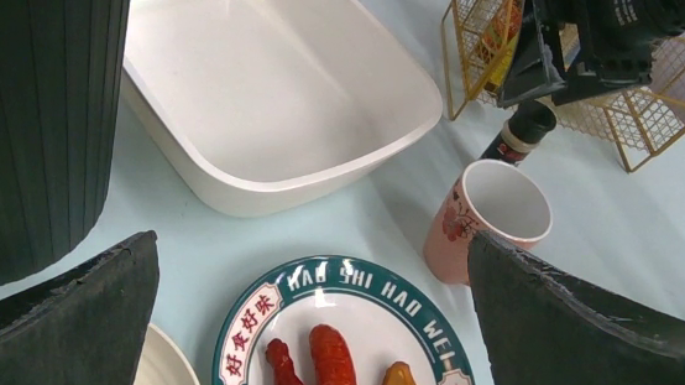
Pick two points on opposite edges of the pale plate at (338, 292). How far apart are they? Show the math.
Actual size ≈ 19.8 cm
Opposite edges: (214, 364), (469, 364)
Size in the image = 469 - 214 = 255 px
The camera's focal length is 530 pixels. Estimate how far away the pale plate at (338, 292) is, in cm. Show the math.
Depth = focal length * actual size / size in the image = 530 * 19.8 / 255 = 41.2 cm
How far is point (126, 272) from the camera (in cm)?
12.6
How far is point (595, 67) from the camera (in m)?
0.413
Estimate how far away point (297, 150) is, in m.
0.536
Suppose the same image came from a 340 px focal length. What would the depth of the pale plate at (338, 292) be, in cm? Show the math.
Depth = focal length * actual size / size in the image = 340 * 19.8 / 255 = 26.4 cm
